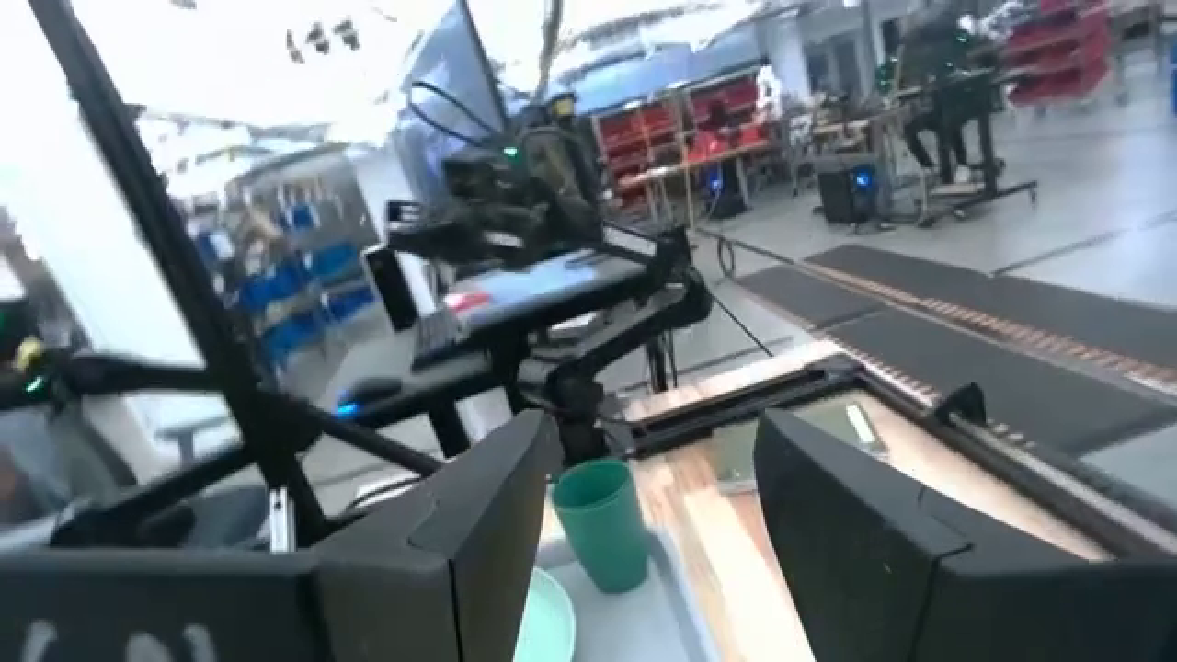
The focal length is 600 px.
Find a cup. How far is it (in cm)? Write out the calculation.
Location: (602, 480)
Opposite edges: (585, 462), (620, 592)
Apparent size = sqrt((620 - 585)**2 + (592 - 462)**2) = 135 px
Real size ~ 12.4 cm
Depth = focal length * real size / apparent size = 600 * 12.4 / 135 = 55.1 cm
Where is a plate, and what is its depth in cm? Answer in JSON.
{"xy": [548, 596], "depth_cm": 55.0}
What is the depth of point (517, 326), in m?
1.00
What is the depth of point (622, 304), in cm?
86.8
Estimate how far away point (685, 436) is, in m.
0.79
